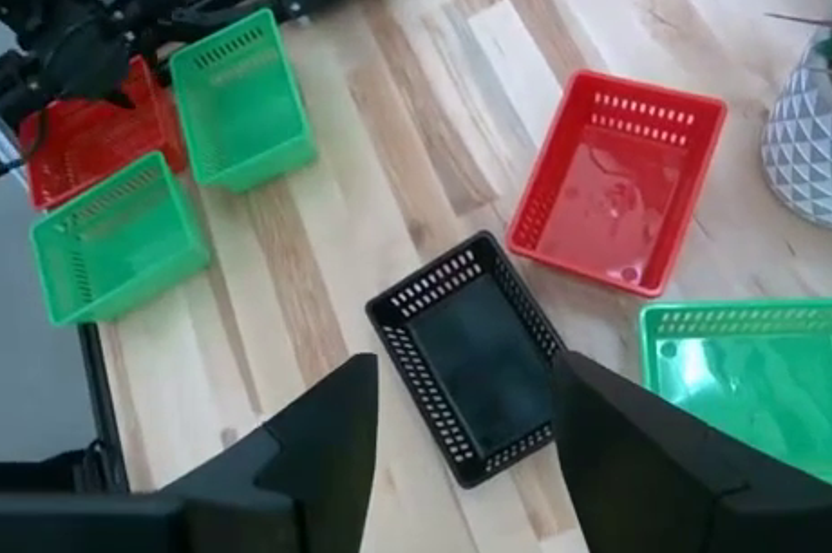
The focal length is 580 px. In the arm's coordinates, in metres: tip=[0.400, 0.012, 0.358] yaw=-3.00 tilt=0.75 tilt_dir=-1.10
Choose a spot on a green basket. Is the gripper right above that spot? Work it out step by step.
Green basket: at (784, 384)
Going straight down, the gripper lands at: (562, 460)
Error right in the image ≈ 0.159 m
Error up in the image ≈ 0.051 m
Image right, in the arm's axes = (cos(yaw), sin(yaw)) = (cos(-3.00), sin(-3.00)) = (-0.990, -0.141)
Image up, in the arm's axes = (-sin(yaw), cos(yaw)) = (0.141, -0.990)
Move = error right · image right + error up · image up = 0.159 · (-0.990, -0.141) + 0.051 · (0.141, -0.990) = (-0.150, -0.073) m
New position = tip + move = (0.400, 0.012) + (-0.150, -0.073) = (0.250, -0.061) m
Length of the move = √((-0.150)² + (-0.073)²) = 0.167 m
Lined up (within 0.02 m)? 0.167 ≥ 0.02, so no
